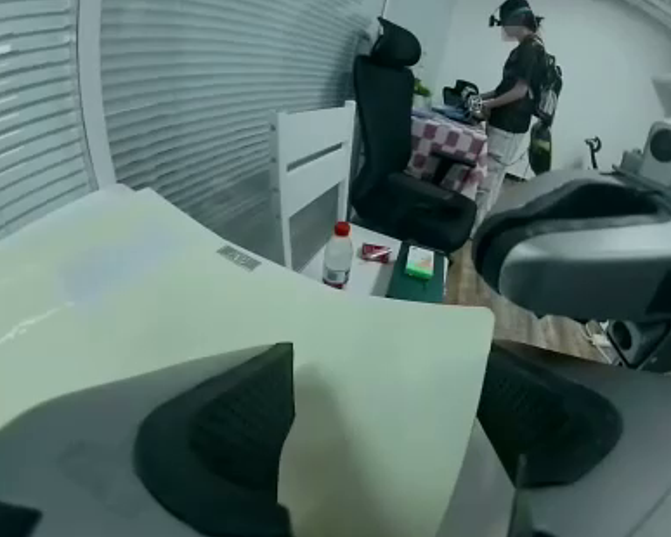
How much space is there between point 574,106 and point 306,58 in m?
3.414

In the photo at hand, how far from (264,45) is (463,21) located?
3.122 m

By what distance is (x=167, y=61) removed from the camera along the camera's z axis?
1.084ft

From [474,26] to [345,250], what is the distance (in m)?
3.333

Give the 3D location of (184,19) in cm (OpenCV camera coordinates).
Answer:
(-28.3, -39.8, 30.3)

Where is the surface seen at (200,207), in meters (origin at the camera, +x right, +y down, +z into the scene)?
(-0.311, -0.129, 0.569)

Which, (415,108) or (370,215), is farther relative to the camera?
(415,108)

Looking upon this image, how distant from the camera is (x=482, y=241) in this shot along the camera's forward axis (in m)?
0.077

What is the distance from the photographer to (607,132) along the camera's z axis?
1845 millimetres

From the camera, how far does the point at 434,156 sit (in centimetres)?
127.5

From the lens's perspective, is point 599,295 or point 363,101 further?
point 363,101

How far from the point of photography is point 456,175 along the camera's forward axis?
1.288 metres

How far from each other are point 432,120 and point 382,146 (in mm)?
538

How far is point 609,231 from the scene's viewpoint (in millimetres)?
49

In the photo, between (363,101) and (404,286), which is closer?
(404,286)

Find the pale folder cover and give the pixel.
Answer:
[380,381]

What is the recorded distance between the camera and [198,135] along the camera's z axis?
1.552 feet

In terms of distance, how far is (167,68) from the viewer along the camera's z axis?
339mm
